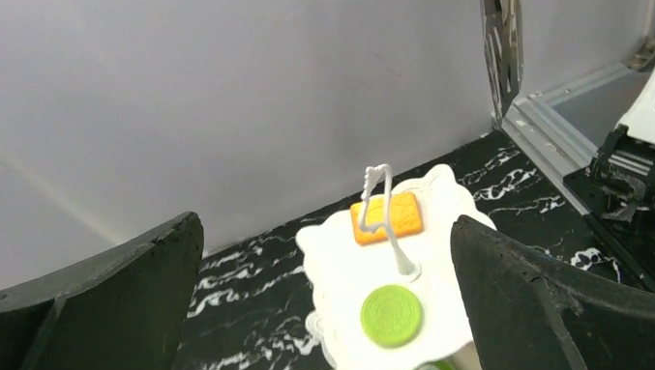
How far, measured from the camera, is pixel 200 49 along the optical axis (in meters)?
0.551

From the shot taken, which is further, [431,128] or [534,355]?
[431,128]

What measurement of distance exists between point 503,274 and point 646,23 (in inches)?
31.87

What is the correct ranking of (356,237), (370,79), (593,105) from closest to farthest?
(356,237) → (370,79) → (593,105)

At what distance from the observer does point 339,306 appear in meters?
0.313

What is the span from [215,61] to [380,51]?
235 millimetres

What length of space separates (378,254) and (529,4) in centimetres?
50.4

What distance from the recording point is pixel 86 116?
0.589 meters

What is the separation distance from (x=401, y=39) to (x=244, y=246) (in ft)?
1.469

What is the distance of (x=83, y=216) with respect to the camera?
0.710m

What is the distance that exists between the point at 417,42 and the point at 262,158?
30.5 cm

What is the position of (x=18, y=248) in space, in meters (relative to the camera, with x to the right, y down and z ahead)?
(-0.437, 0.090, 0.594)

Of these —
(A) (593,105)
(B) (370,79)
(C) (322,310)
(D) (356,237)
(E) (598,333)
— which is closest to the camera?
(E) (598,333)

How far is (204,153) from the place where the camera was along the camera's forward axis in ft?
2.185

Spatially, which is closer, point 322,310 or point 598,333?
point 598,333

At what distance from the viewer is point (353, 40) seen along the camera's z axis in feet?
1.912

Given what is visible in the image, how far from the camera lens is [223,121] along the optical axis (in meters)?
0.631

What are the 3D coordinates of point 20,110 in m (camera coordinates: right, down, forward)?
(-0.419, -0.102, 0.567)

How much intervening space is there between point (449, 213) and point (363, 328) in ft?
0.365

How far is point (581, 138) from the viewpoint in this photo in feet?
2.127

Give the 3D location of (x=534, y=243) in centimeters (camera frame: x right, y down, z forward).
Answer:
(28.2, 8.0, 56.6)

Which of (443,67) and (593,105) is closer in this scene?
(443,67)

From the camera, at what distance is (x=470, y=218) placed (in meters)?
0.137
